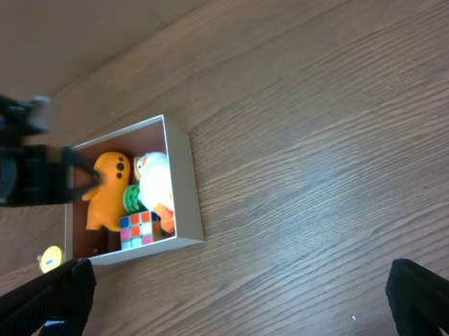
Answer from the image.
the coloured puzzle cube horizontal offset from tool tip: Left 149 mm.
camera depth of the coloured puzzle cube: 473 mm.
